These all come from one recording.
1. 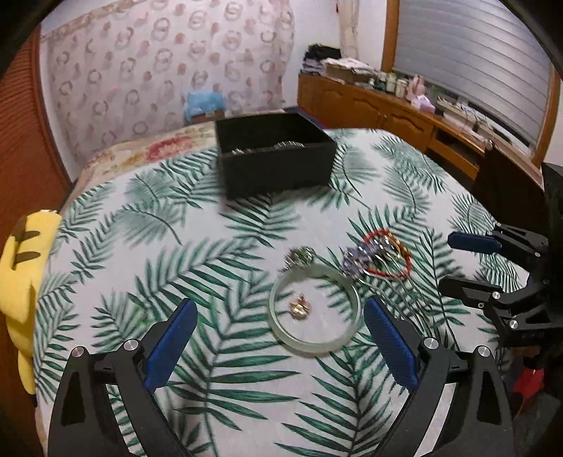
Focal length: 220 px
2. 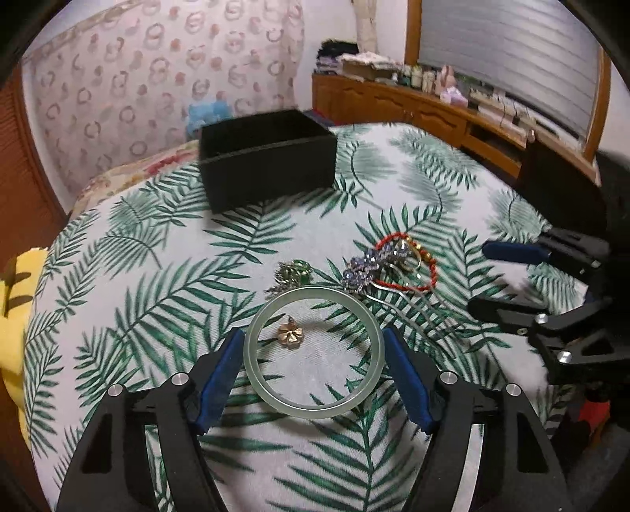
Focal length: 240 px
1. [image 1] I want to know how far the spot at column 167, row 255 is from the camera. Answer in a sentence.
The distance from the camera to the spot at column 167, row 255 is 18.2cm.
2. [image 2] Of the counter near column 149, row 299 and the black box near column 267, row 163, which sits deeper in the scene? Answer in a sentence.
As for the counter near column 149, row 299 and the black box near column 267, row 163, the farther away is the black box.
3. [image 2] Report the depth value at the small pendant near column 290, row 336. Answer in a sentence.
Looking through the camera, the small pendant near column 290, row 336 is about 13.8cm away.
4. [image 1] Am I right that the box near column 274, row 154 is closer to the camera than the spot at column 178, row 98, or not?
Yes
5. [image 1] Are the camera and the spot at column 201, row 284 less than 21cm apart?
Yes
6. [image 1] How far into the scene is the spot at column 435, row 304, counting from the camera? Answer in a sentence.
The range from the camera to the spot at column 435, row 304 is 15.4cm.
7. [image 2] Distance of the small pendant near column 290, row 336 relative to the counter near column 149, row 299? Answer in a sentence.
As the crow flies, the counter near column 149, row 299 to the small pendant near column 290, row 336 is 11.4cm.
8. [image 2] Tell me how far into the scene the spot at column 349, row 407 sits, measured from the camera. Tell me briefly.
The depth of the spot at column 349, row 407 is 10.2cm.
